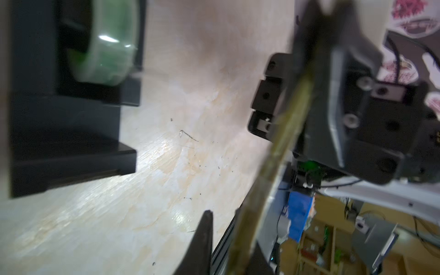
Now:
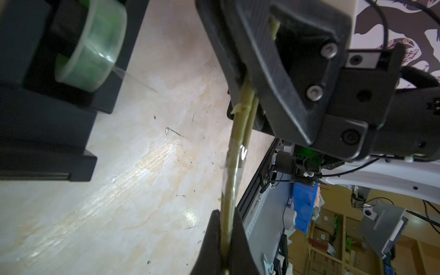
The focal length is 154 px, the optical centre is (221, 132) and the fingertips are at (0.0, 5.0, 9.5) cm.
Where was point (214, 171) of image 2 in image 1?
[219, 176]
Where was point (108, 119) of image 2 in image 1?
[130, 118]
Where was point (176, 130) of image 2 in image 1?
[189, 134]
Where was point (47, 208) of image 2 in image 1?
[67, 203]
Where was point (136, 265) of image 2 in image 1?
[142, 266]
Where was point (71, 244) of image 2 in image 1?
[86, 241]
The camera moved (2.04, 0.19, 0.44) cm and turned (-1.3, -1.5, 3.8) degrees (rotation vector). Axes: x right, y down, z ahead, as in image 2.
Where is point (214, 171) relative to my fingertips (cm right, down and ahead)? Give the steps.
Same point in image 1: (219, 176)
Lens distortion: small
With the camera's turn undone = (219, 176) rotated by (1.3, 1.5, -3.8) degrees = (226, 172)
Parallax in x = 226 - 214 = 12 px
Pixels from centre = 226 - 221 = 5 px
Depth = (focal length * move right - pixels from centre * move ahead) / parallax = (154 * 2.04 - 5 * 0.44) / 12 = (314.16 - 2.2) / 12 = 311.96 / 12 = 26.0 cm
Right of the camera ~ -1.1 cm
Down from the camera ~ 6.2 cm
From the fingertips = (right, down, depth) - fingertips = (-1.1, 6.2, 26.0) - (0.0, 5.0, 9.5) = (-1.1, 1.2, 16.5) cm
Between the fingers? no
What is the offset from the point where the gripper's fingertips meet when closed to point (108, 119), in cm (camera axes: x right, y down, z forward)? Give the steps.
Same point in image 1: (130, 118)
Lens distortion: small
With the camera's turn undone = (130, 118) rotated by (1.3, 1.5, -3.8) degrees = (134, 121)
Parallax in x = 134 - 108 = 26 px
Pixels from centre = 134 - 221 = -87 px
Depth = (focal length * move right - pixels from centre * move ahead) / parallax = (154 * 2.04 - (-87) * 0.44) / 26 = (314.16 - (-38.28)) / 26 = 352.44 / 26 = 13.6 cm
Right of the camera = (x - centre x) * depth / focal length = (108 - 221) * 13.6 / 154 = -10.0 cm
Down from the camera = (y - centre y) * depth / focal length = (119 - 132) * 13.6 / 154 = -1.1 cm
From the fingertips = (right, down, depth) - fingertips = (-10.0, -1.1, 13.6) - (0.0, 5.0, 9.5) = (-10.0, -6.1, 4.1) cm
Between the fingers? no
